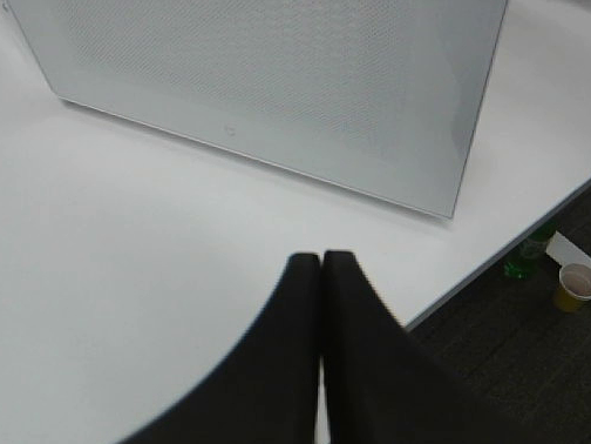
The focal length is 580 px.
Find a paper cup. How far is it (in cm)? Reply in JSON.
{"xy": [577, 280], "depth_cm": 116.0}
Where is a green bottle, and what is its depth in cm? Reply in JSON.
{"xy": [521, 262], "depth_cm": 119.1}
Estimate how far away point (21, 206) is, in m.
0.44
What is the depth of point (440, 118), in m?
0.33
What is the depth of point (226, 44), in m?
0.36
